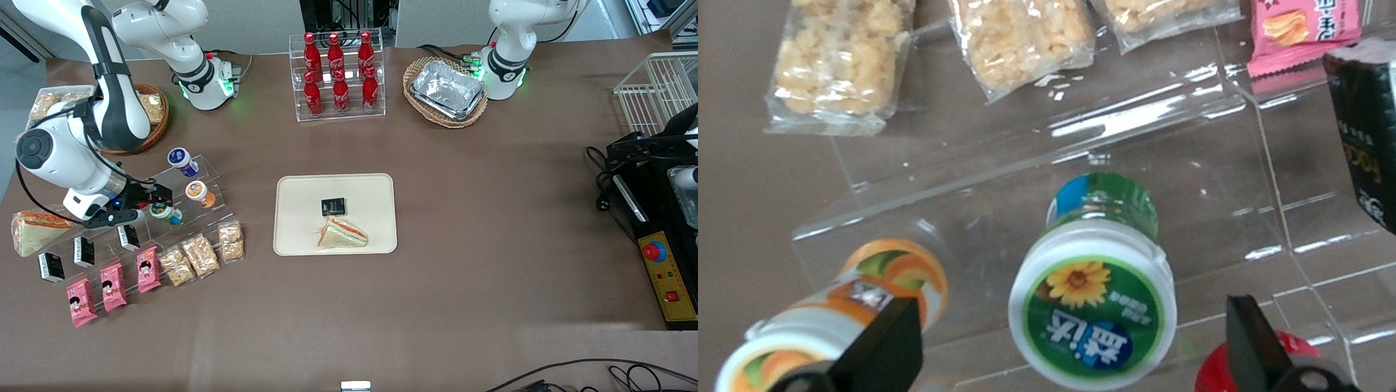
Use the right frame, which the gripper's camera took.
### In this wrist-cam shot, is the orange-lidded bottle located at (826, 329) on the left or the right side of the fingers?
The orange-lidded bottle located at (826, 329)? left.

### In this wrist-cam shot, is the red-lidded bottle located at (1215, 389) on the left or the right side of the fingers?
The red-lidded bottle located at (1215, 389)? right.

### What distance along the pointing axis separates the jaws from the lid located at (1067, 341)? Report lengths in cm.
About 1.0 centimeters.

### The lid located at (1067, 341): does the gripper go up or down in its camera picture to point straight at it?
Shift down, then it points at the lid located at (1067, 341).

